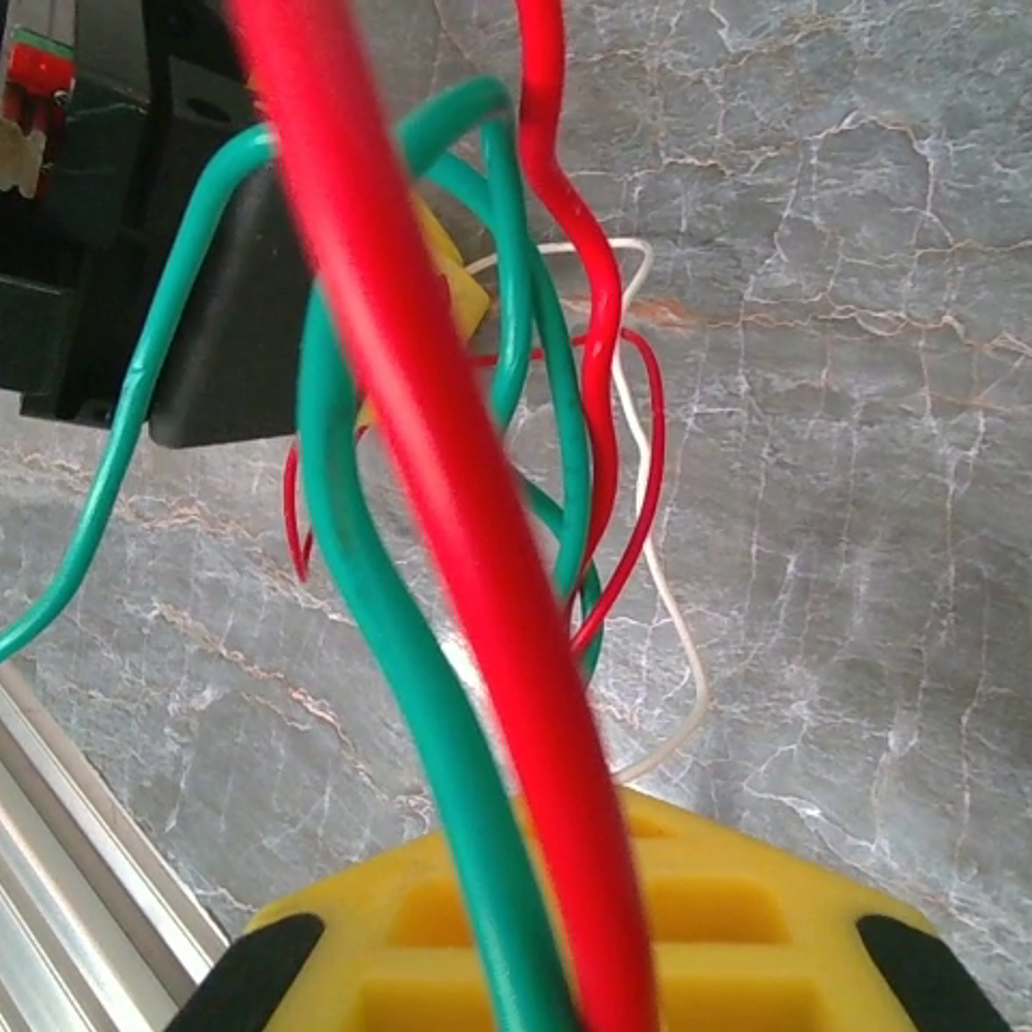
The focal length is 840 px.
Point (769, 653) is 0 inches above the table.
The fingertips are 3 inches off the table.
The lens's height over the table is 6 inches.
